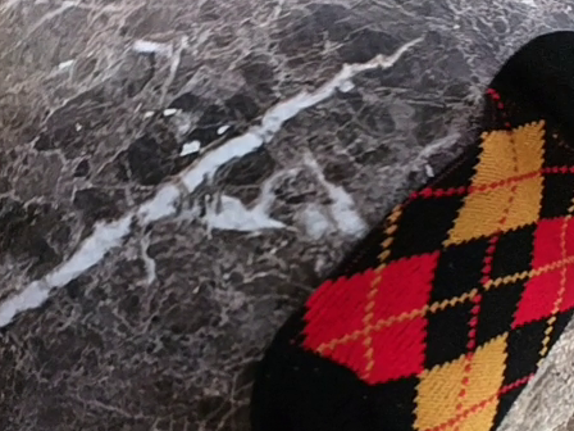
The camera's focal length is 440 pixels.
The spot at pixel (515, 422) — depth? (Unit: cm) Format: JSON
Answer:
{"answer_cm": 12.4}
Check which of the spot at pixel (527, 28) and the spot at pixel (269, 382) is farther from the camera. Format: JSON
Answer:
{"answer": "spot at pixel (527, 28)"}
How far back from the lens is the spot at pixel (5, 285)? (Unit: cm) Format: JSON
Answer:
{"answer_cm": 9.7}
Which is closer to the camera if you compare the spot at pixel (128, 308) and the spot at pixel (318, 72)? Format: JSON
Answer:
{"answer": "spot at pixel (128, 308)"}
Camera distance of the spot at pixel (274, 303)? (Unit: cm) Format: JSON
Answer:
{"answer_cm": 11.3}
